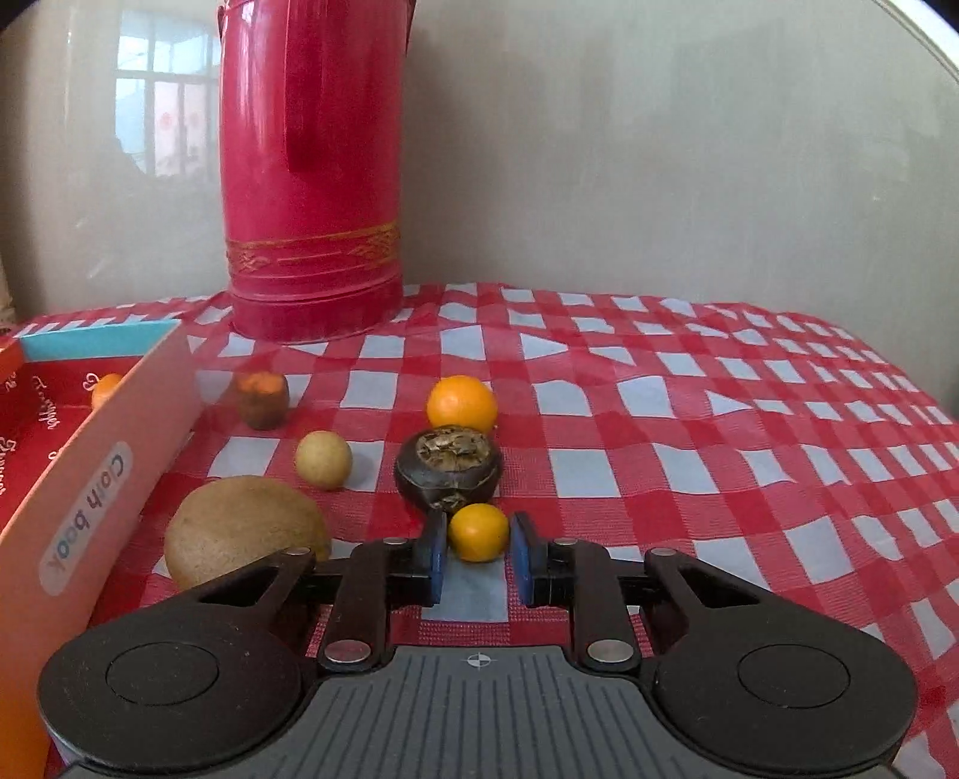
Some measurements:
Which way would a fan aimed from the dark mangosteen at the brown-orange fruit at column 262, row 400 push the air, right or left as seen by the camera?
Left
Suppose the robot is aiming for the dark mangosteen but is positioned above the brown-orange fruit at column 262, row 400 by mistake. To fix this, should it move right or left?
Right
